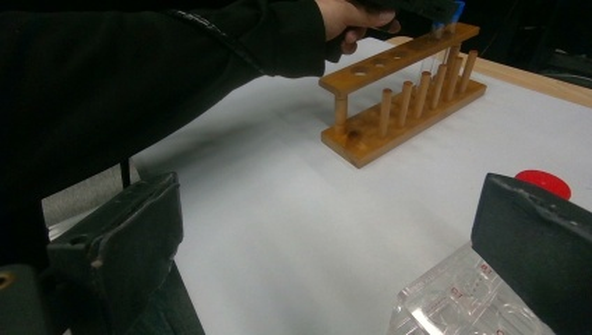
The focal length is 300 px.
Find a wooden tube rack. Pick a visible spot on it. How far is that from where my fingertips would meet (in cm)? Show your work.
Where the fingertips would meet: at (319, 184), depth ≈ 11.2 cm
Wooden tube rack: at (362, 136), depth ≈ 35.4 cm
Forward = object depth - fingertip depth = 35.4 - 11.2 = 24.2 cm
Right of the fingertips ≈ 6.9 cm
Down from the fingertips ≈ -4.3 cm
Distance = √(forward² + right² + down²) = √(24.2² + 6.9² + (-4.3)²) = 25.5 cm
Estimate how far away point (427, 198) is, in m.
0.294
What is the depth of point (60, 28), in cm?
22.2
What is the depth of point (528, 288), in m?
0.071
